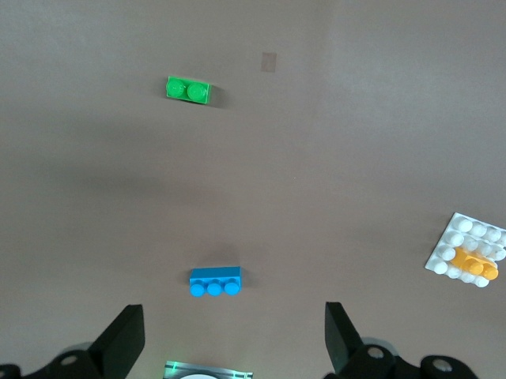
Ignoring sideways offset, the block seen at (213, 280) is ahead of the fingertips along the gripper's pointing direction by 39.9 cm.
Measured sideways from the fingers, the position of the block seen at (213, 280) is 6.8 cm left.
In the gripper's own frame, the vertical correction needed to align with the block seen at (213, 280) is 13.8 cm down.
